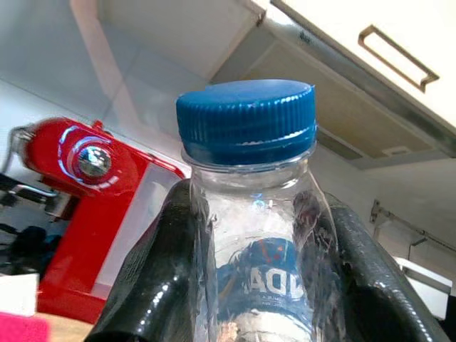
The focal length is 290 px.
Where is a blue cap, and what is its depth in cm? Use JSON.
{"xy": [243, 122], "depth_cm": 5.8}
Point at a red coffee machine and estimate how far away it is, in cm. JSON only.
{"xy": [111, 185], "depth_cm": 44.4}
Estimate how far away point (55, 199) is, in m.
0.468
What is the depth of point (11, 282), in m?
0.378
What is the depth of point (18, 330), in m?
0.230
